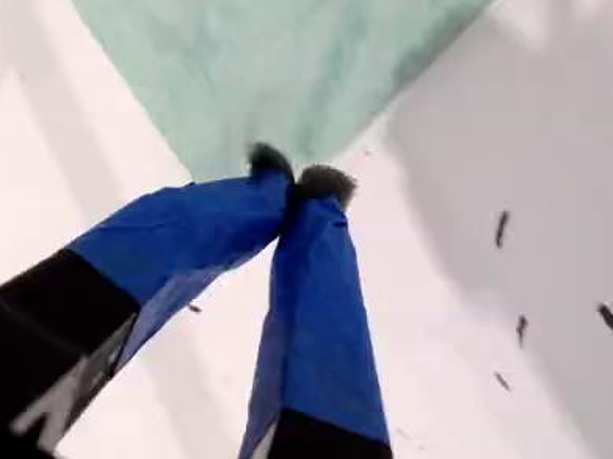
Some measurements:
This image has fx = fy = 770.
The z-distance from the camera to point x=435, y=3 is 9.6 inches.
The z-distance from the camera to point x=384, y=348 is 10.9 inches.
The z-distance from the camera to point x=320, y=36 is 10.7 inches.
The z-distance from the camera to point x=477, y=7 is 9.4 inches.
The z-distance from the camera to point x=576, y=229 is 9.1 inches.
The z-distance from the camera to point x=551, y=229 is 9.2 inches.
